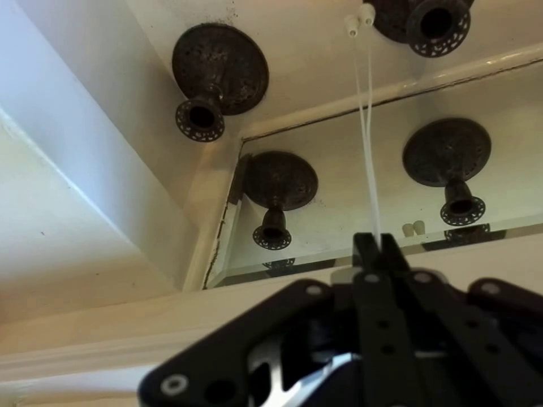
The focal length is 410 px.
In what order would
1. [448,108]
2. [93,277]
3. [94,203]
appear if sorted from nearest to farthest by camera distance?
[94,203], [93,277], [448,108]

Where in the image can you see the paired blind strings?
[370,163]

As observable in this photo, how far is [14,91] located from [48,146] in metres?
0.030

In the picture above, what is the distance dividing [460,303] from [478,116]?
1.171 feet

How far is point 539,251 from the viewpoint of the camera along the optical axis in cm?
21.6

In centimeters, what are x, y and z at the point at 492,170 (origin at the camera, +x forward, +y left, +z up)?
(44.8, -24.8, 3.7)

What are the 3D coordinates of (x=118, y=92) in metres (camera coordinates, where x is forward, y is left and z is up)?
(0.341, 0.121, 0.089)

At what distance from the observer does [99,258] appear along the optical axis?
0.287 metres

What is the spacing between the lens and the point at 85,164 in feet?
0.828

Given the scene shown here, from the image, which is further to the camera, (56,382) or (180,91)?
(180,91)

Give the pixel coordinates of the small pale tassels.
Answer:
(366, 15)

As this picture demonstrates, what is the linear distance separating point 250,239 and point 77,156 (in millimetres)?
203

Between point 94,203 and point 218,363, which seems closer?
point 218,363

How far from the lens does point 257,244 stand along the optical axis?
43.1 cm

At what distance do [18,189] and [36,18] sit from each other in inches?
4.56

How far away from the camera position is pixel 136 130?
1.146ft

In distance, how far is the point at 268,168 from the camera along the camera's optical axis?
1.531 feet

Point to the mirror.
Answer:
(332, 169)

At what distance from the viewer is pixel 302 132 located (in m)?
0.440

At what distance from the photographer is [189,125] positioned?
35.1cm
